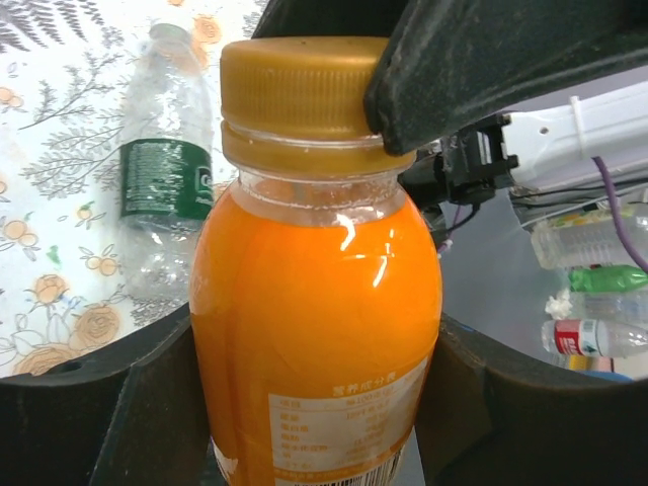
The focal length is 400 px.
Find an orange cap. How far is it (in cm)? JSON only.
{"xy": [294, 90], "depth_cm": 6.2}
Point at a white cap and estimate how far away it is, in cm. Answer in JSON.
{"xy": [172, 15], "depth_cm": 36.2}
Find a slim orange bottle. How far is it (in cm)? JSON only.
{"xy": [316, 280], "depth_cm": 7.4}
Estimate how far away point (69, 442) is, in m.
0.054
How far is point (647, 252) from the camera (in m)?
0.671
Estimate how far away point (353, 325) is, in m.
0.075
